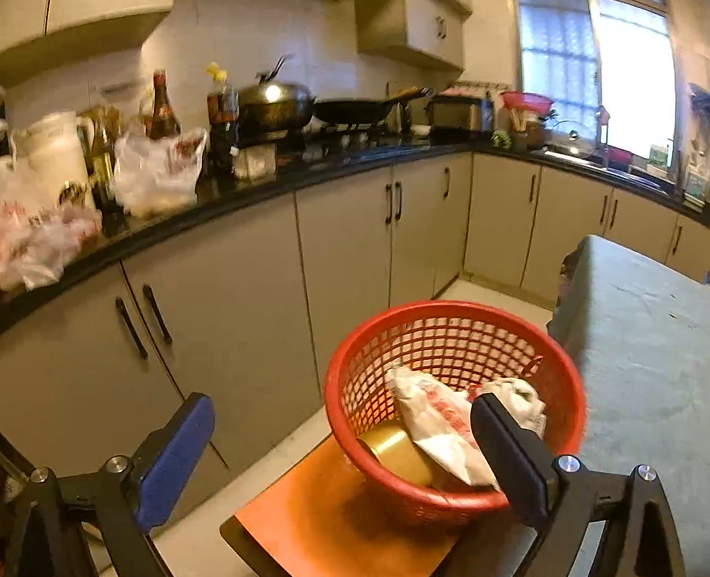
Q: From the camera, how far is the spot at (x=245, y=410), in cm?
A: Approximately 74.0 cm.
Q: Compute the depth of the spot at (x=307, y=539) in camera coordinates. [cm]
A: It's 25.7 cm away.
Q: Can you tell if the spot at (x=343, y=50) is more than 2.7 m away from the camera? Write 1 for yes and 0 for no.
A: 0
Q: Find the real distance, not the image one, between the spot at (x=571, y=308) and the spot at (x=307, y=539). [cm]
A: Best guess: 49.3 cm.
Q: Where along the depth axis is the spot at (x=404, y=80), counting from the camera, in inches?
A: The spot at (x=404, y=80) sits about 65.4 in away.
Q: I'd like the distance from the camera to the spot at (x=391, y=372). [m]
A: Depth: 0.217 m.
